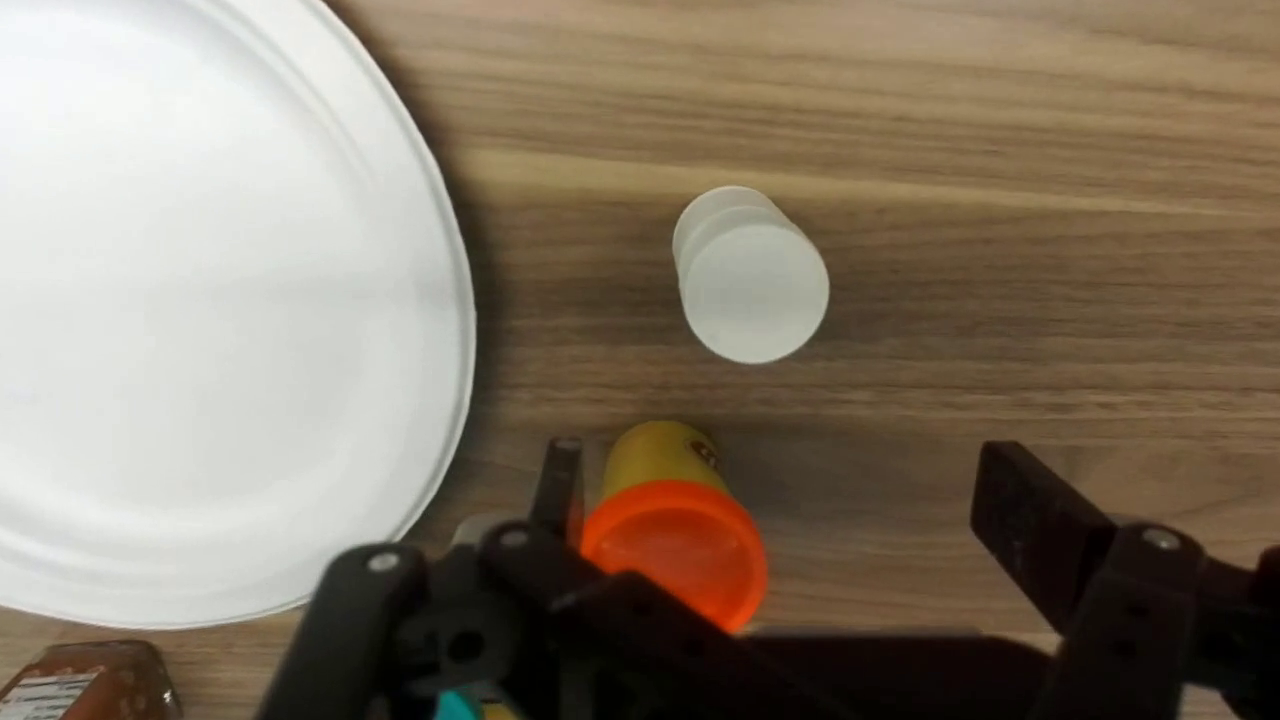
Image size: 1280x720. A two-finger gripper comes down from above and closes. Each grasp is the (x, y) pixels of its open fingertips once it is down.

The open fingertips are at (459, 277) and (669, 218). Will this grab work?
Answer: No

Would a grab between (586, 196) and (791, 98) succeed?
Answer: No

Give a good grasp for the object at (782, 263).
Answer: [[646, 308], [839, 214]]

